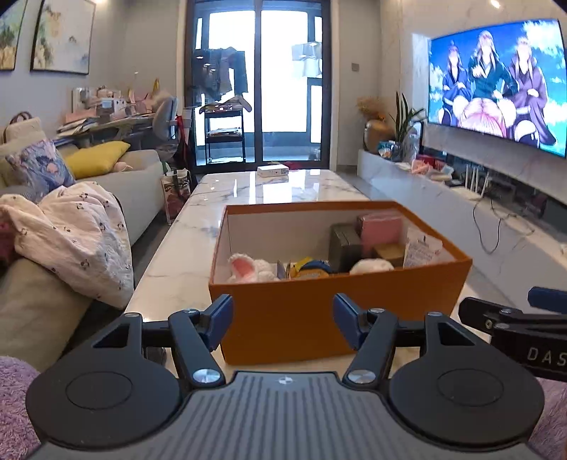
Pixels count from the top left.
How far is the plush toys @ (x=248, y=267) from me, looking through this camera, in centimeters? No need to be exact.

It's about 29 cm away.

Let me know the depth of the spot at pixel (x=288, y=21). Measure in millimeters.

I'd say 2303 mm.

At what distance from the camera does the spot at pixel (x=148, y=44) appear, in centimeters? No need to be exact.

Somewhere near 204 cm.

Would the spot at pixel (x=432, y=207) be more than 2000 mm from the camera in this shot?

No.

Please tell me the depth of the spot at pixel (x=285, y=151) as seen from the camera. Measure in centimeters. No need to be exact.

Looks like 306 cm.

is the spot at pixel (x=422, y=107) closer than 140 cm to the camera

No.

